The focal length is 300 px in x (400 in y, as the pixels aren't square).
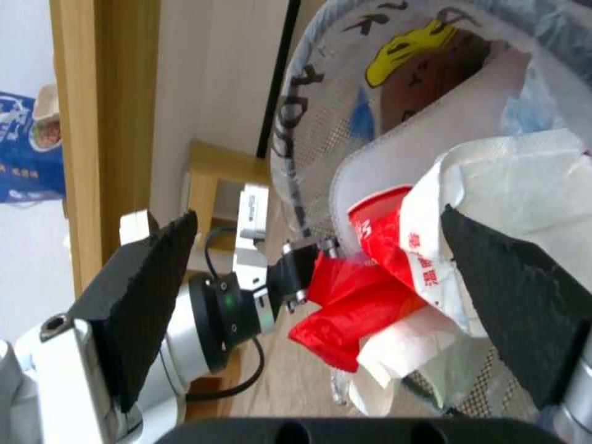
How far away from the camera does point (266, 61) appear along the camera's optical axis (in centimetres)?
131.7

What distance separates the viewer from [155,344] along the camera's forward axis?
10.0 cm

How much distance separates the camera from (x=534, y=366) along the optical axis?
82 mm

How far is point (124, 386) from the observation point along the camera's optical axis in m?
0.08

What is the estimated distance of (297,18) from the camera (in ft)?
4.16

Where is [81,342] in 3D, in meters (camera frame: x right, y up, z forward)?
(-0.053, -0.023, 0.075)

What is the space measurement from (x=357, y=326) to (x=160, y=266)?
0.13 meters

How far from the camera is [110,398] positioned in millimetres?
79

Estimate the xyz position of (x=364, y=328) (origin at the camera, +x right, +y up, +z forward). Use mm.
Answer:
(45, -53, 197)

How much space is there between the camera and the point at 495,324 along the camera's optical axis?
0.316ft

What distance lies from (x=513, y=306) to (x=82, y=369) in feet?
0.38

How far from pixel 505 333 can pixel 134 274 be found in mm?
115

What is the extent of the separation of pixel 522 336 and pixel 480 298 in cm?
1.7

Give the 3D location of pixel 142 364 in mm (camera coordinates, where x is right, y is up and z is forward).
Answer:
(-46, -33, 92)

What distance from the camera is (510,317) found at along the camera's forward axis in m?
0.09

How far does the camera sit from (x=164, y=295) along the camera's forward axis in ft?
0.35
